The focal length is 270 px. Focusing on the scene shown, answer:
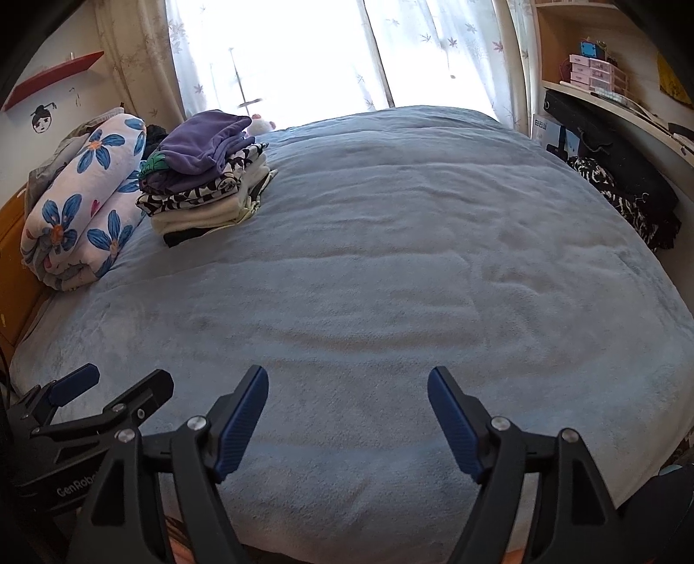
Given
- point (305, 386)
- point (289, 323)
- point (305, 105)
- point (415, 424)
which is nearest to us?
point (415, 424)

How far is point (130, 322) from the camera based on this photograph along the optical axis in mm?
384

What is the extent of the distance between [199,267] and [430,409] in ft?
1.516

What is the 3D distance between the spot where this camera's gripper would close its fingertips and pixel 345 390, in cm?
11.4

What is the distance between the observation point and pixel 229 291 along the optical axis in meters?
0.371

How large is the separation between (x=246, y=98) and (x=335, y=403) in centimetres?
158.6

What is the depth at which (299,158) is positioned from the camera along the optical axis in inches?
28.23

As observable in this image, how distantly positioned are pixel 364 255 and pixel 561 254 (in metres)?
0.326

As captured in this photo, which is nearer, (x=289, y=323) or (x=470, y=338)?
(x=470, y=338)

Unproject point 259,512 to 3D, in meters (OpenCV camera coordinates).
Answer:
(-0.076, 0.184, 0.164)

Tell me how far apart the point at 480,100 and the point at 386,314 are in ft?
4.483

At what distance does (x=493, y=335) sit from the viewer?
0.246m

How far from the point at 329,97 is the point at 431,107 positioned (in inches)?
20.46

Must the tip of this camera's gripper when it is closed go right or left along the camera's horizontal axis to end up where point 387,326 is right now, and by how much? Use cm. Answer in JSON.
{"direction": "right", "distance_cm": 4.0}

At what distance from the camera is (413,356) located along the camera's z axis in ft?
0.819

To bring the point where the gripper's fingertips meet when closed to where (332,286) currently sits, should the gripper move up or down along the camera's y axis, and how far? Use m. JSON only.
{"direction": "up", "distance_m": 0.052}

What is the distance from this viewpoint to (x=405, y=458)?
177 mm

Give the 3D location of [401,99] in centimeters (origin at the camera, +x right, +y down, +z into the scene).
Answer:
(26.7, -99.8, 103.5)

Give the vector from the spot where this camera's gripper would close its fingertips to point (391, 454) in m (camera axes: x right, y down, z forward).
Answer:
(0.033, 0.086, 0.053)

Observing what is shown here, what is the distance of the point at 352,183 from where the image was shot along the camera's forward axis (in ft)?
1.824

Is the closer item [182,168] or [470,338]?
[470,338]

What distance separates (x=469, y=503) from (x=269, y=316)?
0.982 ft

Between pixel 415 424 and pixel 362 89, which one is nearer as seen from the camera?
pixel 415 424

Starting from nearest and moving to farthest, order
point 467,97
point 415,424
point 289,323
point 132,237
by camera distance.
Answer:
point 415,424 → point 289,323 → point 132,237 → point 467,97

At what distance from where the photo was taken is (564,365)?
0.699ft

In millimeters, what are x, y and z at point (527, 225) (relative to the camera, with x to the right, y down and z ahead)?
(321, -131, 385)

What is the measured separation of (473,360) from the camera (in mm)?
232
